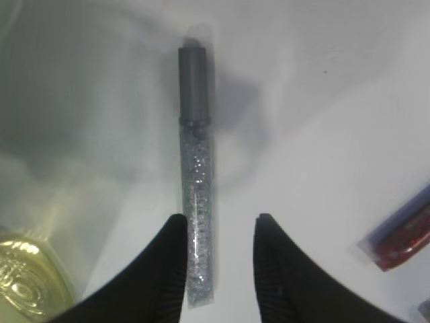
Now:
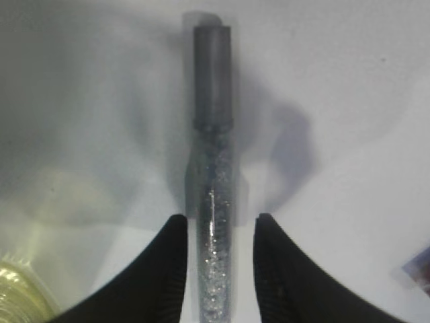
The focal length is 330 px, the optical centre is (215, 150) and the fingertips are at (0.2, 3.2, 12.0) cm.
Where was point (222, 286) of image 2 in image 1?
[204, 255]
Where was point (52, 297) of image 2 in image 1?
[64, 269]
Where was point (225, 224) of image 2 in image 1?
[206, 202]
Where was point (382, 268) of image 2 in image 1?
[341, 243]
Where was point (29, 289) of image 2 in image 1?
[46, 261]
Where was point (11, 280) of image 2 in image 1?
[31, 253]
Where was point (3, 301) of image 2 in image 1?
[22, 269]
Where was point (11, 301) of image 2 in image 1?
[31, 270]
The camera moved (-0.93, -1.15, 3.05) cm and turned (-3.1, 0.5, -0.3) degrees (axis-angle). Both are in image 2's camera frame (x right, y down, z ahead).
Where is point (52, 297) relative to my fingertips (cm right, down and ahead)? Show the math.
Match in image 1: (64, 269)
Lens distortion: small
Corrected for the turn = (64, 269) rotated by (3.1, -0.5, 0.3) degrees = (63, 249)
Parallax in y = 249 - 297 = -48 px
Pixels from centre = 249 - 150 = 99 px
Depth = (focal length * move down - pixels from centre * move ahead) / parallax = (330 * (-1.15) - 99 * 3.05) / (-48) = (-379.5 - 301.95) / (-48) = -681.45 / (-48) = 14.2 cm
Right of the camera ~ -6.9 cm
Down from the camera ~ 6.2 cm
Offset = (right, down, depth) - fingertips = (-6.9, 6.2, 14.2) - (0.2, 3.2, 12.0) = (-7.1, 3.0, 2.2) cm
Is that point where the fingertips would close? no
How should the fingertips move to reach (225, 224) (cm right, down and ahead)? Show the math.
Match in image 1: (206, 202)
Lens distortion: small
Corrected for the turn = (206, 202) rotated by (3.1, -0.5, 0.3) degrees = (203, 184)
Parallax in y = 184 - 224 = -40 px
Pixels from centre = 184 - 150 = 34 px
Depth = (focal length * move down - pixels from centre * move ahead) / parallax = (330 * (-1.15) - 34 * 3.05) / (-40) = (-379.5 - 103.7) / (-40) = -483.2 / (-40) = 12.1 cm
Right of the camera = (x - centre x) * depth / focal length = (225 - 215) * 12.1 / 330 = 0.4 cm
Down from the camera = (y - centre y) * depth / focal length = (224 - 150) * 12.1 / 330 = 2.7 cm
Offset = (right, down, depth) - fingertips = (0.4, 2.7, 12.1) - (0.2, 3.2, 12.0) = (0.2, -0.5, 0.1) cm
Is that point where the fingertips would close? yes
